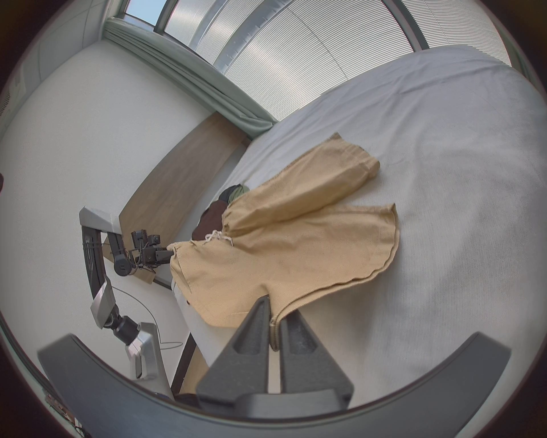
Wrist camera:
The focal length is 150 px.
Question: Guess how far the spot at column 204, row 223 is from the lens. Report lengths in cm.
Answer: 61

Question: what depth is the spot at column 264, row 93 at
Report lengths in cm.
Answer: 101

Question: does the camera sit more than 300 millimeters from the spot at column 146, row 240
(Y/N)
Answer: Y

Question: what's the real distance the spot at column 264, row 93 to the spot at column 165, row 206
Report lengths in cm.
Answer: 117

